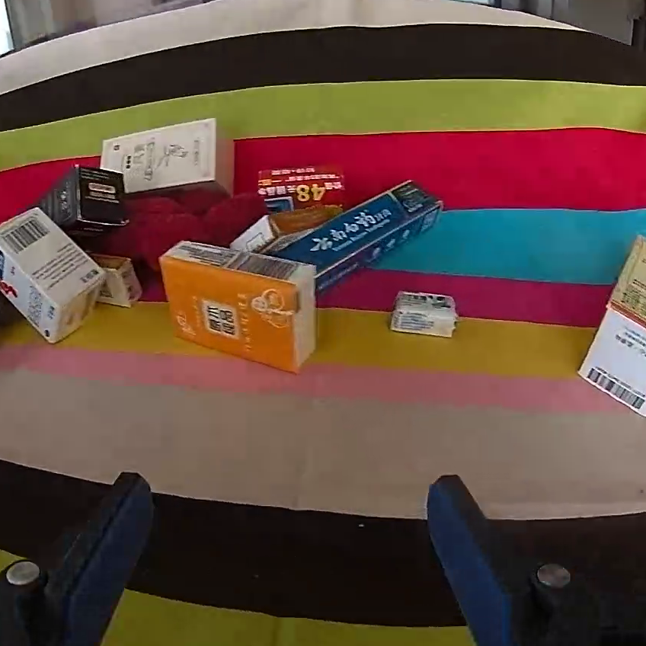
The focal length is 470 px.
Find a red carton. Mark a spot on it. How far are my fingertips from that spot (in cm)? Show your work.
Where the fingertips would meet: pixel (292, 491), depth: about 12.9 cm
Red carton: pixel (301, 184), depth: about 28.8 cm
Forward = object depth - fingertip depth = 28.8 - 12.9 = 15.9 cm
Right of the fingertips: about 0.7 cm
Down from the fingertips: about -15.0 cm
Distance = sqrt(forward^2 + right^2 + down^2) = sqrt(15.9^2 + 0.7^2 + (-15.0)^2) = 21.9 cm
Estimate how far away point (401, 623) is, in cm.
14.0
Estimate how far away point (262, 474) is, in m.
0.188
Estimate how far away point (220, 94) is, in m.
0.318
